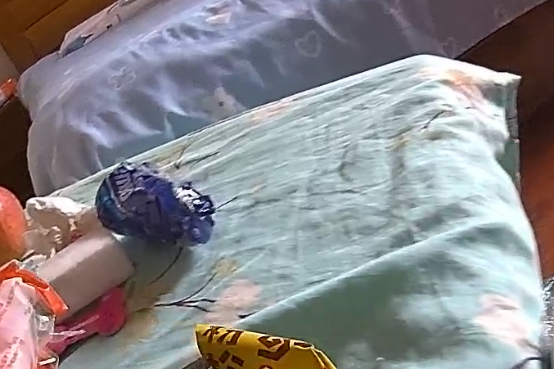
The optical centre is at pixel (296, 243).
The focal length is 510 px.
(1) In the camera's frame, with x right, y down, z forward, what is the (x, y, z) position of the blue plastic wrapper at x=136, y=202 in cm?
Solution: [-11.1, -3.5, 31.1]
